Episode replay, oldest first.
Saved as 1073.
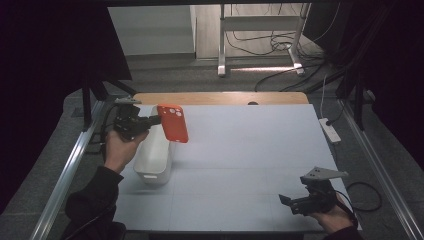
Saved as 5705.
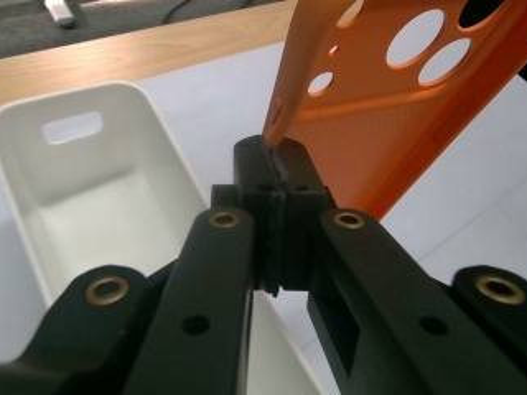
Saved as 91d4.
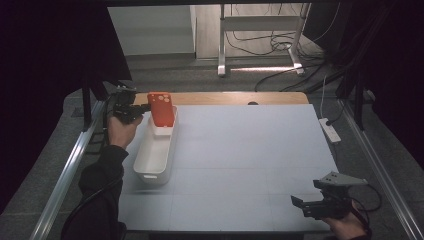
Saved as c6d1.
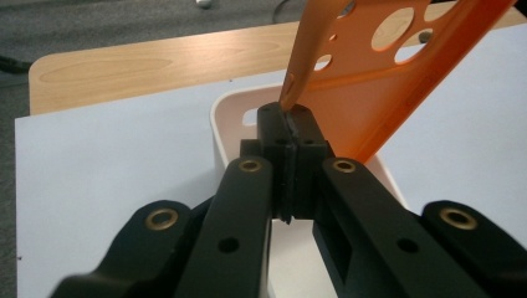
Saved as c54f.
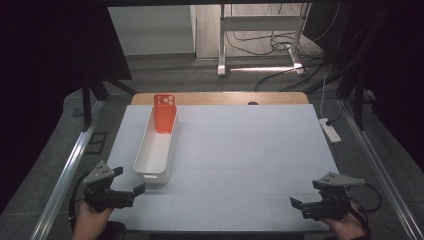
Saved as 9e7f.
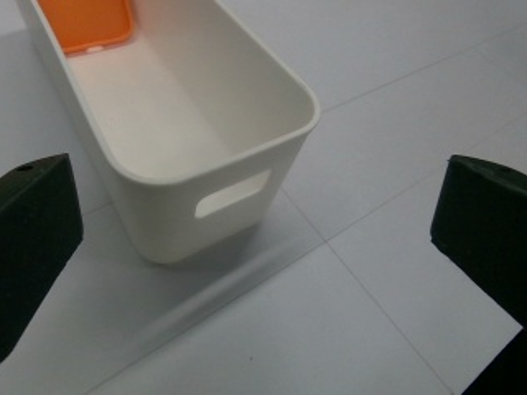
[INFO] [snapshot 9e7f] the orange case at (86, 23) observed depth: 11.2 inches
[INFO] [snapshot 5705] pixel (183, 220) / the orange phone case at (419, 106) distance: 7.3 inches
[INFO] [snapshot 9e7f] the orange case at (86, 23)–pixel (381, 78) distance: 10.6 inches
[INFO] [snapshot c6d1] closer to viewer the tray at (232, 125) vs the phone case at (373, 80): the phone case
